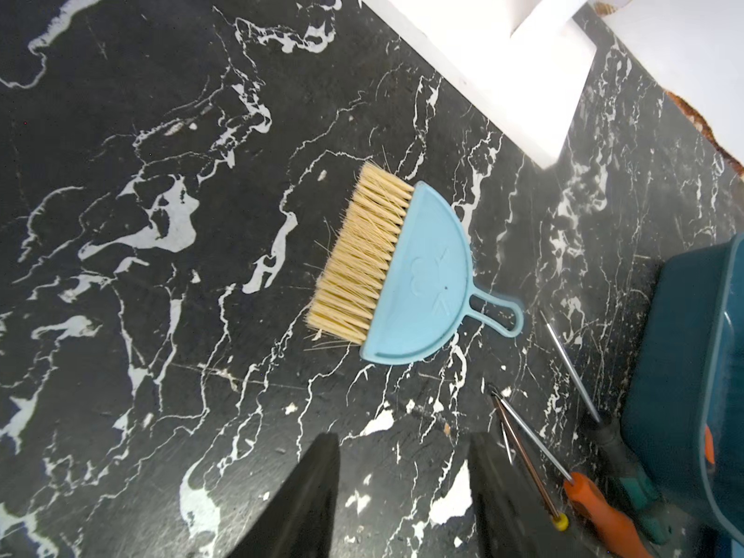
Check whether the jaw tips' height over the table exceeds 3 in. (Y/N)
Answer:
Y
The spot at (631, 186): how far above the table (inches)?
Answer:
0.0 in
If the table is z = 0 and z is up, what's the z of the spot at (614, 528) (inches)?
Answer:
0.8 in
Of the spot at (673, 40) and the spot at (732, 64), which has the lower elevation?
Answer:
The spot at (673, 40)
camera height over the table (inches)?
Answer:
7.9 in
